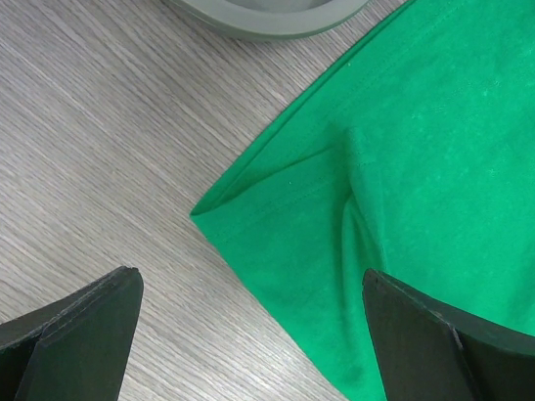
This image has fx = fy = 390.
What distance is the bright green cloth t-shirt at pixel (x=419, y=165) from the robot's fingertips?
145 millimeters
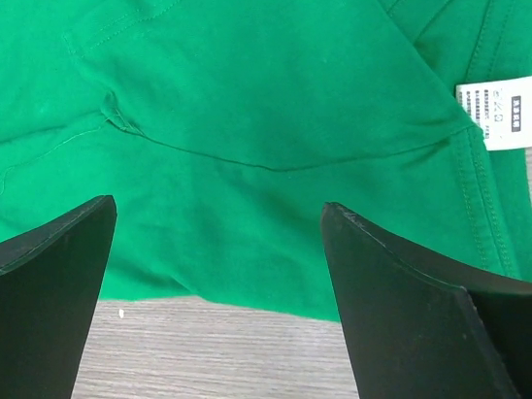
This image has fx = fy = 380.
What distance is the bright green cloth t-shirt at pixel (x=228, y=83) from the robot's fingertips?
97 millimeters
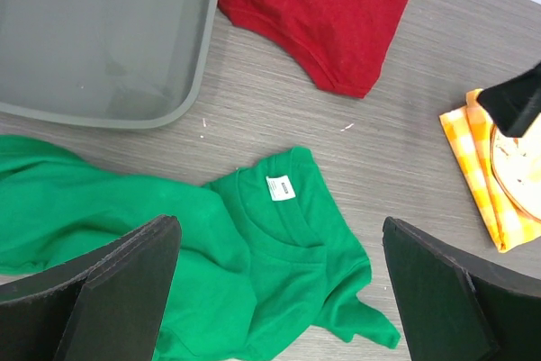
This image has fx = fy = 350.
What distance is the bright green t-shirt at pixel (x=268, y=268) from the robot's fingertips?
262 millimeters
